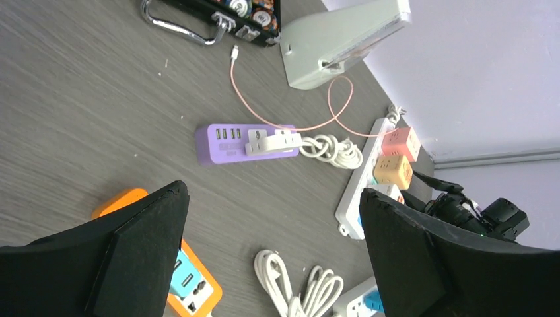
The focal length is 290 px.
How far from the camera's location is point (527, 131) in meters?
0.771

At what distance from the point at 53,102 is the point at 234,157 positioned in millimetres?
189

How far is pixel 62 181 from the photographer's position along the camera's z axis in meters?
0.262

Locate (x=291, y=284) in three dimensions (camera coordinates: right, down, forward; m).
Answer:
(0.018, 0.196, 0.447)

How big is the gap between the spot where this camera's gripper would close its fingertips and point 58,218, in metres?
0.228

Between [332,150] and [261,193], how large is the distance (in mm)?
149

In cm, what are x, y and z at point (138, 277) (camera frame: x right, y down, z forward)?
(-4.8, 4.0, 9.6)

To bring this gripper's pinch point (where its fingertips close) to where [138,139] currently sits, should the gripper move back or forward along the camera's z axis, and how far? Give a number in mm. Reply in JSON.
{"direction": "forward", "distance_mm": 164}

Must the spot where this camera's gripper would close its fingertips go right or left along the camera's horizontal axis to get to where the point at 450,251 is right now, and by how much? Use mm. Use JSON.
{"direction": "right", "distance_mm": 47}

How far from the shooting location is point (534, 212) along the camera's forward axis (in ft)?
2.509

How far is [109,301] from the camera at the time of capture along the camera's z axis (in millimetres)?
80

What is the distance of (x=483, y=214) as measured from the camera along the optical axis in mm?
587

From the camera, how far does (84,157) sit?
0.904ft

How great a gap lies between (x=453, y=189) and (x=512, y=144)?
0.356 meters

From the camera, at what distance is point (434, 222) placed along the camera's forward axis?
9.5 centimetres

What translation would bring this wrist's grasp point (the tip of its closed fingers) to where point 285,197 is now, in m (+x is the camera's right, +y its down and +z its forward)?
(0.012, 0.043, 0.310)

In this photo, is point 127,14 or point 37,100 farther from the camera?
point 127,14

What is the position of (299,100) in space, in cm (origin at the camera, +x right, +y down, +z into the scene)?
(3.5, -10.6, 51.2)

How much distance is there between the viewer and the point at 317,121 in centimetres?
54.2

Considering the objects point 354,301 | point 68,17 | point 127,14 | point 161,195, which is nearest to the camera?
point 161,195

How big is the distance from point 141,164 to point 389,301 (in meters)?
0.284

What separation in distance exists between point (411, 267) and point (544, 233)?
91.3cm

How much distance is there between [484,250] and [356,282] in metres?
0.562

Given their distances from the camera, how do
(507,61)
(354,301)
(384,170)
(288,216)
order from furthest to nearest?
(507,61) → (384,170) → (354,301) → (288,216)

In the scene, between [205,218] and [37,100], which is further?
[205,218]

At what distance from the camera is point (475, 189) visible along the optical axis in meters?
0.894

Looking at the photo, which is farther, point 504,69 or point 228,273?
point 504,69
